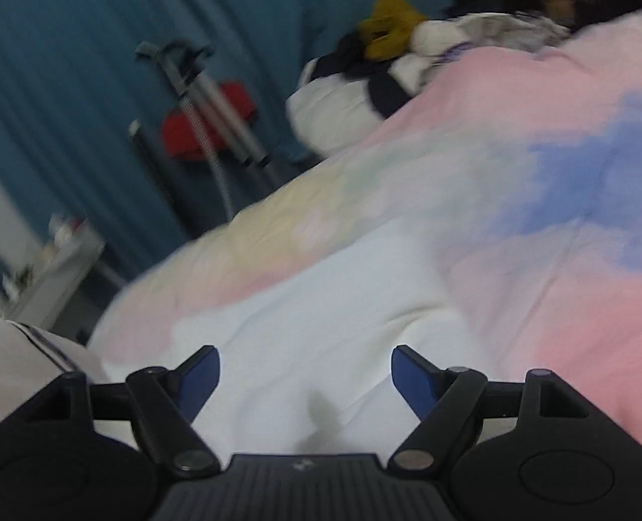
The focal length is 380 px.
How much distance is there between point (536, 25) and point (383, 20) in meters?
0.466

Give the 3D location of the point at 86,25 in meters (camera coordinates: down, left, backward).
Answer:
(-1.074, 1.043, -1.194)

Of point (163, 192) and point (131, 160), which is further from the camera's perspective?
point (131, 160)

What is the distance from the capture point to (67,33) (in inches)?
47.10

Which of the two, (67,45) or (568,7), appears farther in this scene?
(67,45)

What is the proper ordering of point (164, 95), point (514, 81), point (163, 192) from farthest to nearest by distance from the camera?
point (164, 95) > point (163, 192) > point (514, 81)

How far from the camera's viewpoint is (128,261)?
6.184ft

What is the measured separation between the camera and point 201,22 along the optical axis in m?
1.254

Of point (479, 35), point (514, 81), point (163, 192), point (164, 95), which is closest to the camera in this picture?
point (514, 81)

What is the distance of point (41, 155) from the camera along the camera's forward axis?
1520 mm

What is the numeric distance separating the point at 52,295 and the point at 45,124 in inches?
35.12

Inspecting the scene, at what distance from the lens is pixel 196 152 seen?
57.26 inches

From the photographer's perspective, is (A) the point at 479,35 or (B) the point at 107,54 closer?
(A) the point at 479,35

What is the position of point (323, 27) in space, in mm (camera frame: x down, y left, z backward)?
(-913, -17, -1262)

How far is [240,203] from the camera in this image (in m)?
1.586

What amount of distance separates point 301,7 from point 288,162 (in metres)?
0.643

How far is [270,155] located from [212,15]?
0.651m

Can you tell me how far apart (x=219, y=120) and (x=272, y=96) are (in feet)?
0.788

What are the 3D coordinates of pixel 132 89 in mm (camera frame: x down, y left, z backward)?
(-768, 829, -1393)

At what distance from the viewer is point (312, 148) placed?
1.039 meters

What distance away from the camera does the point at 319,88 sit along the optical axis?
1.137 meters

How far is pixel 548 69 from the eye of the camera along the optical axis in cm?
30.6

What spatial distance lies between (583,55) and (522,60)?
8.2 centimetres
